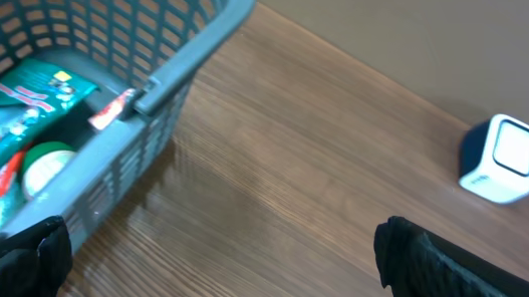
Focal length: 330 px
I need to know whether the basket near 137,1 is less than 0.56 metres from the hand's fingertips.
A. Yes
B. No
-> A
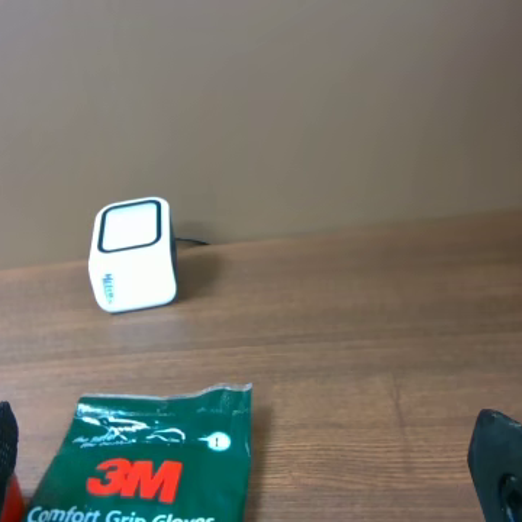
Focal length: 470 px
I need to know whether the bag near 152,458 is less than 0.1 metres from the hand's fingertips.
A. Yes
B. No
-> B
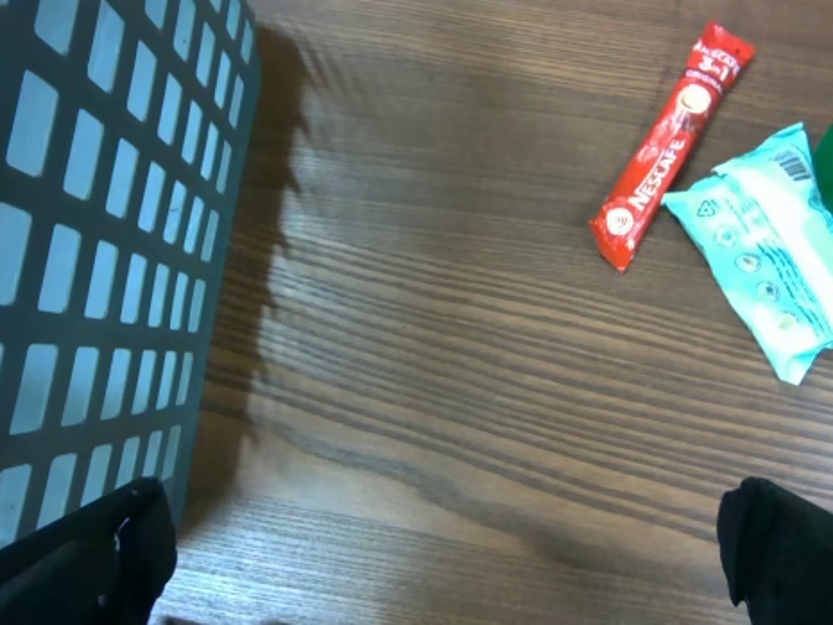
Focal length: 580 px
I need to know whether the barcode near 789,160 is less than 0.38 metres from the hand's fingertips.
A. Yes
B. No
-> A
